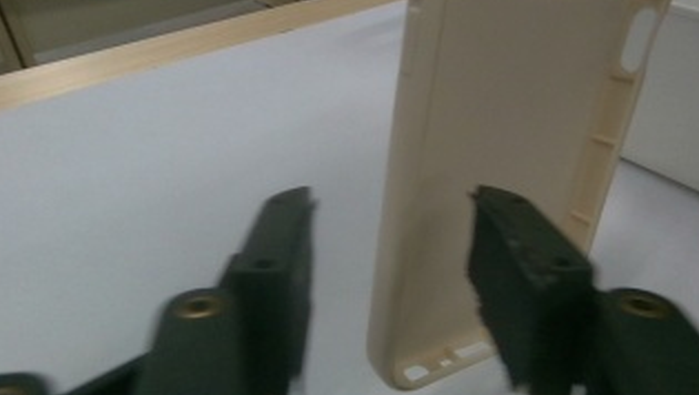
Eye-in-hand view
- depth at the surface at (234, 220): 24.2 centimetres
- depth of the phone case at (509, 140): 13.6 centimetres
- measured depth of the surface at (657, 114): 26.9 centimetres
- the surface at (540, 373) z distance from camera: 7.2 centimetres
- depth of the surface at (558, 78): 13.6 centimetres
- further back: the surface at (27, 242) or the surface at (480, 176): The surface at (27, 242)
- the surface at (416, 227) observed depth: 12.8 centimetres
